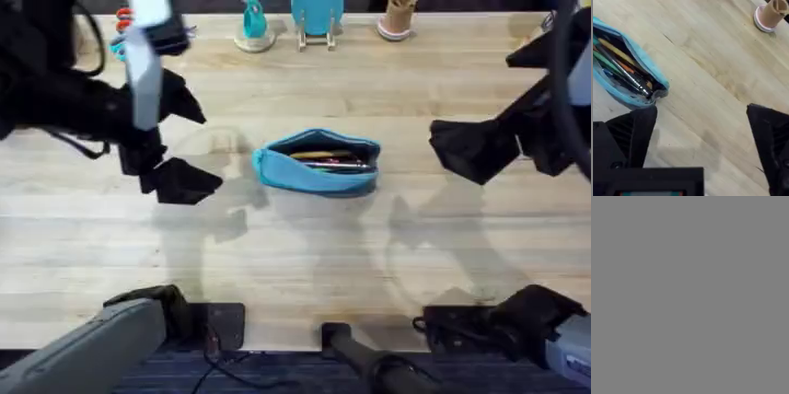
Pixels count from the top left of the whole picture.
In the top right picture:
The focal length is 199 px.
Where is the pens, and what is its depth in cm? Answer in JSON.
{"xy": [620, 65], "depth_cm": 39.8}
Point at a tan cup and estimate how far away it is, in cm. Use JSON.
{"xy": [771, 12], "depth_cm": 52.1}
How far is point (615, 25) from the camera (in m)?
0.451
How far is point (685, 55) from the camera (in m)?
0.490
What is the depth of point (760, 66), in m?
0.554
